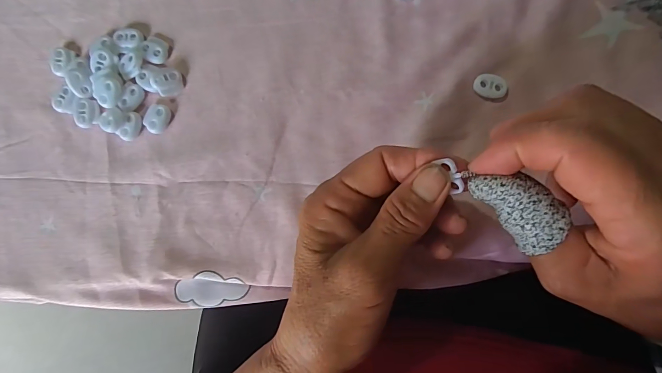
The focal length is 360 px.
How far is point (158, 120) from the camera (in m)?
0.27
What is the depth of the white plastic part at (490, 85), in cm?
24.9
